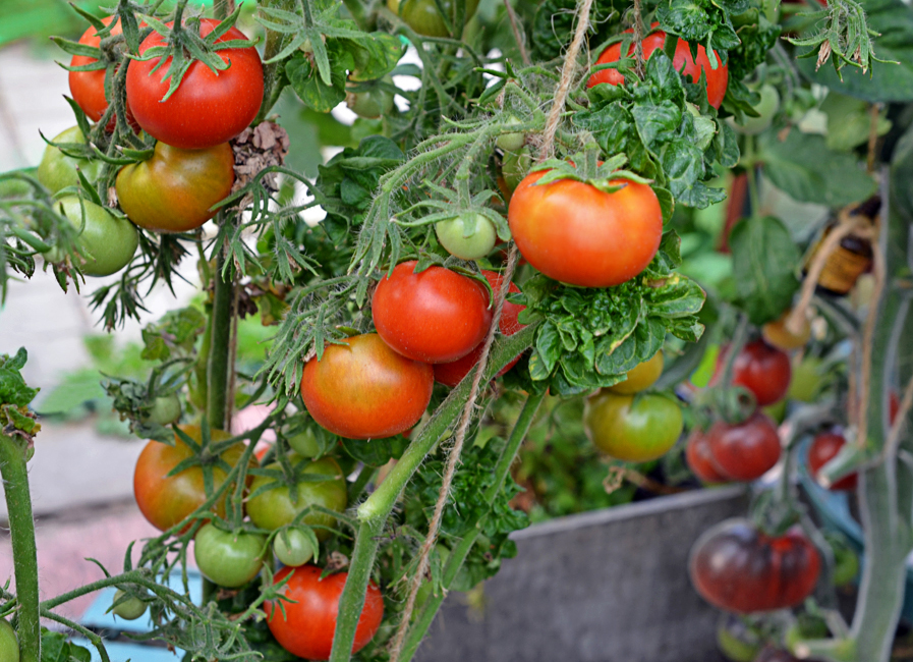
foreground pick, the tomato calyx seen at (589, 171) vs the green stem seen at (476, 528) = The tomato calyx
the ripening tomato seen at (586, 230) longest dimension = 7 cm
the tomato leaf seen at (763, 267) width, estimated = 5 cm
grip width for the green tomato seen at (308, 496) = 6 cm
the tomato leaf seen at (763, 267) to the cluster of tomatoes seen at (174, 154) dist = 52 cm
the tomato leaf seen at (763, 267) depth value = 96 cm
